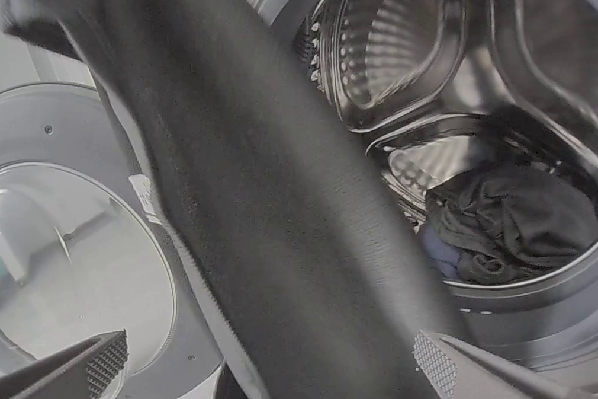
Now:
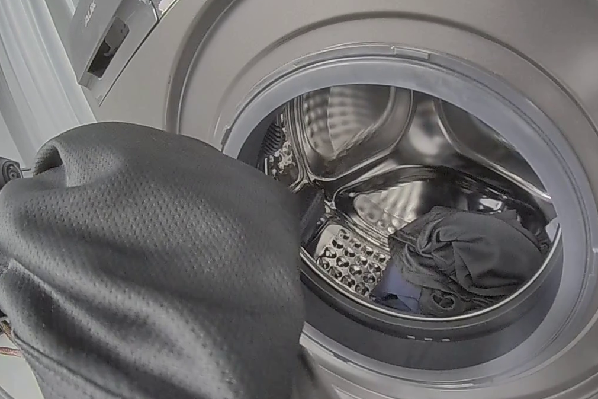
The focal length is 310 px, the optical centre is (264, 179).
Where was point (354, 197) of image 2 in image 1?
[390, 152]
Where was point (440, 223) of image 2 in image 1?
[488, 176]
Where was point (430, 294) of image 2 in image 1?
[471, 258]
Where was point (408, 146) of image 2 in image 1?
[452, 95]
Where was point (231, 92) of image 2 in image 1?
out of view
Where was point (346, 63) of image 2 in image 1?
out of view
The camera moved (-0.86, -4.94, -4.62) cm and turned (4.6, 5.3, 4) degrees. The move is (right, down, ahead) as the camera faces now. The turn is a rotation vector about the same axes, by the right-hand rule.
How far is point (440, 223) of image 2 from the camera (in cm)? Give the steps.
Same point in image 1: (488, 176)
Lens distortion: too large to triangulate
Estimated depth ≈ 34.3 cm
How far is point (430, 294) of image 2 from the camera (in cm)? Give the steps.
Same point in image 1: (471, 258)
Lens distortion: too large to triangulate
Estimated depth ≈ 33.2 cm
